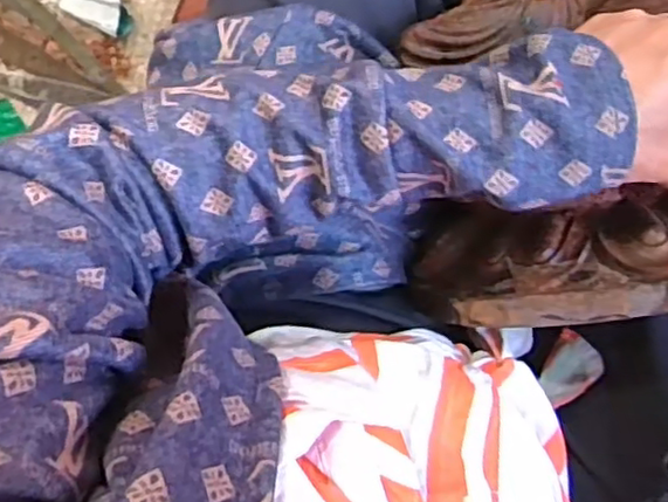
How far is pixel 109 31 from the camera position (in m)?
0.674

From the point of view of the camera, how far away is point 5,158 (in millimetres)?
297

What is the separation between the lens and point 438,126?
307mm

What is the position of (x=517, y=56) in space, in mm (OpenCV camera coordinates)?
(82, -87, 326)

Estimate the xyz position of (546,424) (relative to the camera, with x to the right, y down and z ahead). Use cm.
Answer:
(11.1, 9.0, 38.8)

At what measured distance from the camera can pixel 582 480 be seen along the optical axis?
0.436 meters

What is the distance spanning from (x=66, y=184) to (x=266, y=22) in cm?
18.4

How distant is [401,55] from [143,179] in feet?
0.665

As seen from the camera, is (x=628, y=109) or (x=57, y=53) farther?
(x=57, y=53)

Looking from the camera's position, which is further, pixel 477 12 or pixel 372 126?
pixel 477 12

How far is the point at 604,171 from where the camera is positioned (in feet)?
1.013

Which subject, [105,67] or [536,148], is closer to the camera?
[536,148]

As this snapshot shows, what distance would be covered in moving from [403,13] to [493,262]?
0.595 ft

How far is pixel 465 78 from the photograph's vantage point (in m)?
0.316

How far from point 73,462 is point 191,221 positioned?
0.390ft

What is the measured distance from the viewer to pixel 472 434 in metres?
0.353

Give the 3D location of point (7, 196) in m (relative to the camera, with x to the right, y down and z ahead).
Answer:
(-0.120, -0.021, 0.291)

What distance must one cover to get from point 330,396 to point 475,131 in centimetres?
12.1

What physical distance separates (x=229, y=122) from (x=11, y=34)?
0.470 meters

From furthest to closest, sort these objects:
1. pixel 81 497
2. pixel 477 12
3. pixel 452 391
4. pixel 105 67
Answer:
pixel 105 67, pixel 477 12, pixel 452 391, pixel 81 497

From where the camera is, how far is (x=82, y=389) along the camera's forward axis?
0.812 feet

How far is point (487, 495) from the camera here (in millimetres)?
322

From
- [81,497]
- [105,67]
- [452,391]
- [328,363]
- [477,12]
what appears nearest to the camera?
[81,497]
